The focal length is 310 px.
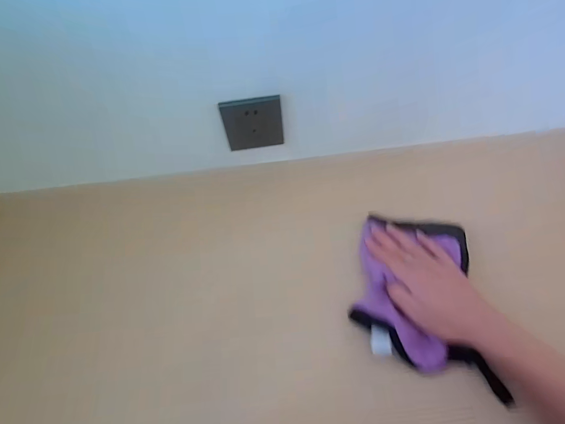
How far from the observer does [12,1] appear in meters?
0.413

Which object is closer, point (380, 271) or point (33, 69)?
point (380, 271)

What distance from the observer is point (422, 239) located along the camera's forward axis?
1.332ft

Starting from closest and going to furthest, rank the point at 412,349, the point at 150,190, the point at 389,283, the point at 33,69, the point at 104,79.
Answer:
the point at 412,349 → the point at 389,283 → the point at 33,69 → the point at 104,79 → the point at 150,190

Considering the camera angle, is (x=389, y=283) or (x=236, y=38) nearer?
(x=389, y=283)

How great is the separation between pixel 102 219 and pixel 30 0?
1.130 feet

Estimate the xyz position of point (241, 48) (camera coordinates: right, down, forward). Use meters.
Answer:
(-0.090, -0.364, 0.689)

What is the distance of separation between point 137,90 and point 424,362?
632 mm

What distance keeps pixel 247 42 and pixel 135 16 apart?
22.7 centimetres

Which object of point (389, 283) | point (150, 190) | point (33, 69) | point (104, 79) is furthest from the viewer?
point (150, 190)

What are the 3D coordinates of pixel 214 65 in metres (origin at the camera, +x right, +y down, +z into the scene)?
(-0.147, -0.319, 0.672)

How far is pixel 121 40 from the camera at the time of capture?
552 mm

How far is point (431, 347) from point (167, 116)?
0.604 metres

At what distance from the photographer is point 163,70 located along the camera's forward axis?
61.5 cm

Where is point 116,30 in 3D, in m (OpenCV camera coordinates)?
(-0.291, -0.317, 0.540)

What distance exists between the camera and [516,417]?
0.306 m

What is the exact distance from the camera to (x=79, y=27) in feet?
1.618

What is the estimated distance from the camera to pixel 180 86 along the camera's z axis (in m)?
0.643

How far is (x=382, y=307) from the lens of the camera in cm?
35.3

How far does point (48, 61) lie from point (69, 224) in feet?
0.880

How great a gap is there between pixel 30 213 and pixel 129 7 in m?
0.396

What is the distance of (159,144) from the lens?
2.070 feet

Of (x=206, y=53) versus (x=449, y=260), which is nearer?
(x=449, y=260)
